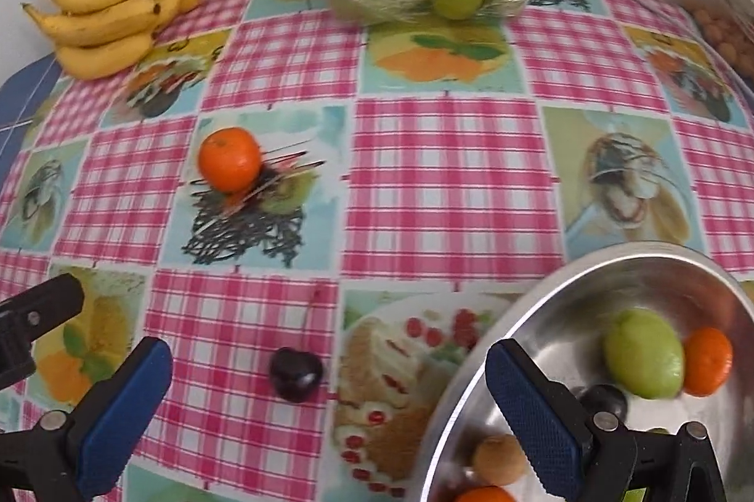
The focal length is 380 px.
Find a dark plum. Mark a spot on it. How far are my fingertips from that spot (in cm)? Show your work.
Where the fingertips would meet: at (328, 333), depth ≈ 12.9 cm
Dark plum: at (296, 373), depth ≈ 16.8 cm
Forward = object depth - fingertip depth = 16.8 - 12.9 = 3.9 cm
Right of the fingertips ≈ -1.5 cm
Down from the fingertips ≈ 3.1 cm
Straight-line distance = √(forward² + right² + down²) = √(3.9² + (-1.5)² + 3.1²) = 5.2 cm
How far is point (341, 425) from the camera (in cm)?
17.0
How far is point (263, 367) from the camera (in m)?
0.19
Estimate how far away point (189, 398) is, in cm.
19.2
